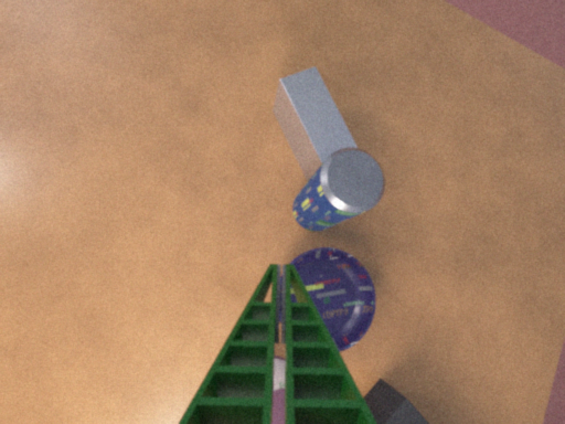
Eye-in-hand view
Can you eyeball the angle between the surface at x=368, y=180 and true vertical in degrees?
90°.
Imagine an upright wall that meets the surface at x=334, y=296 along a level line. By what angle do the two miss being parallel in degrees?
90°.
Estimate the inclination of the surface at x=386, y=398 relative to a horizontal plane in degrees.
90°.
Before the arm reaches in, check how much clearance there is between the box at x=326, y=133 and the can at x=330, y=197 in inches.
0.3 in.
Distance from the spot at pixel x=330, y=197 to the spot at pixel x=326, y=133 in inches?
4.1 in.
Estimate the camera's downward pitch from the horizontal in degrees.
77°.
